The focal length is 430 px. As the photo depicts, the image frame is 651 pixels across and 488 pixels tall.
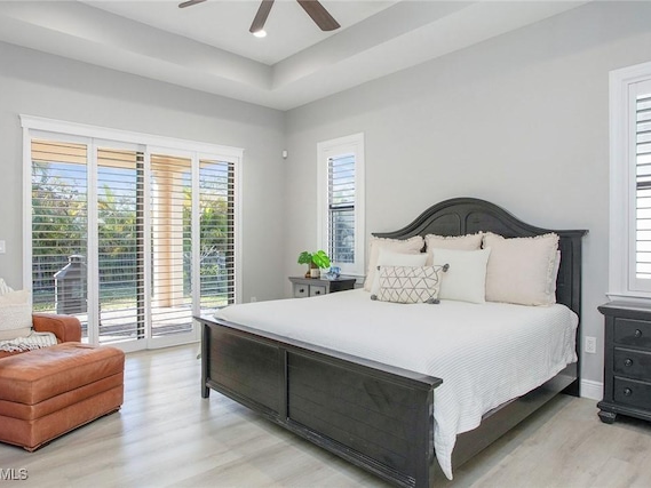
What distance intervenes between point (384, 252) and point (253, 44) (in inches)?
102

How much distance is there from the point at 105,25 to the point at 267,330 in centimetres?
314

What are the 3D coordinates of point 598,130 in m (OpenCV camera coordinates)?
(2.01, -0.84, 3.25)

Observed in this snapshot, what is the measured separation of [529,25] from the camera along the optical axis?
360 centimetres

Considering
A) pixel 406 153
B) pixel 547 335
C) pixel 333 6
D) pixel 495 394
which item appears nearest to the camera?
pixel 495 394

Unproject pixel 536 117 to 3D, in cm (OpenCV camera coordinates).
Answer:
(172, -104, 359)

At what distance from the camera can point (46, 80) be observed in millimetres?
4012

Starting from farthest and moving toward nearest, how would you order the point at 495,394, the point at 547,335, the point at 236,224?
1. the point at 236,224
2. the point at 547,335
3. the point at 495,394

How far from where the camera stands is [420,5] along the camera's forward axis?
3546 millimetres

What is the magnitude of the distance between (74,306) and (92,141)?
65.6 inches

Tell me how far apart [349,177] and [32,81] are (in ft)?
10.9

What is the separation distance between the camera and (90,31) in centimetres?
374

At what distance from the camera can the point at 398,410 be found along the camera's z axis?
196 centimetres

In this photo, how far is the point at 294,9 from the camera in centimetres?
382

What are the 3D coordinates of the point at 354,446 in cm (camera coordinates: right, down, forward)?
(14, 102, 218)

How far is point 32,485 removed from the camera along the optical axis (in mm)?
2095

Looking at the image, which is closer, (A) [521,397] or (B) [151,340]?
(A) [521,397]

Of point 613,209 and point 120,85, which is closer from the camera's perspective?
point 613,209

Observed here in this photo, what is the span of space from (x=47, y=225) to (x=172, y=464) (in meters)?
2.84

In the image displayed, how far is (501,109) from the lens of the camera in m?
3.79

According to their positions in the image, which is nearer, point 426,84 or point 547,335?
point 547,335

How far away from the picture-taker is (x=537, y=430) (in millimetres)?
2757

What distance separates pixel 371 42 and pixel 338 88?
1145mm
